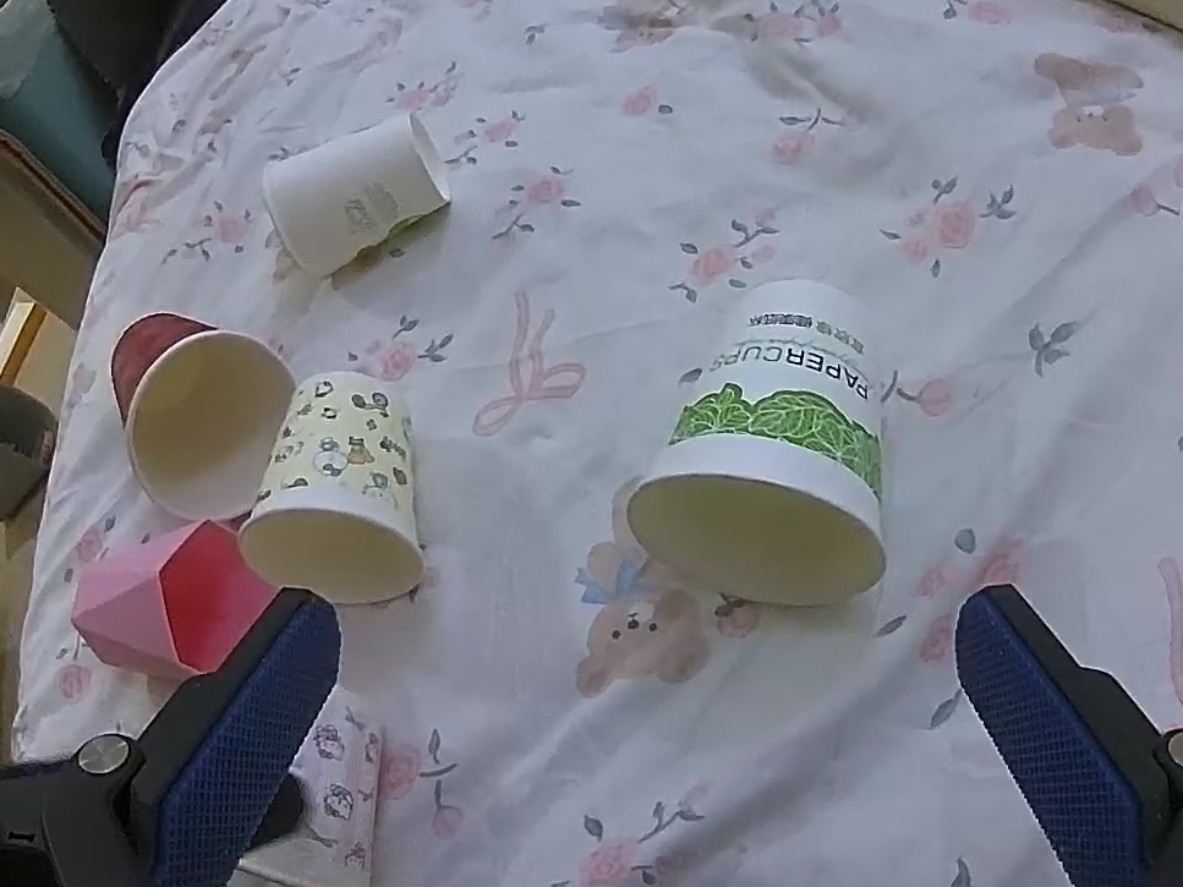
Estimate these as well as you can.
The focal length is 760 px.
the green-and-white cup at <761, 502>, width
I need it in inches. roughly 2.3 in
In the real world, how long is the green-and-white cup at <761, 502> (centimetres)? 9.5 cm end to end.
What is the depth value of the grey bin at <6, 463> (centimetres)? Around 110.9 cm.
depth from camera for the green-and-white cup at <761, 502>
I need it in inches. That's 7.3 in.
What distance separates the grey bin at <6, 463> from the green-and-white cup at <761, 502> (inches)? Looks like 63.8 in.
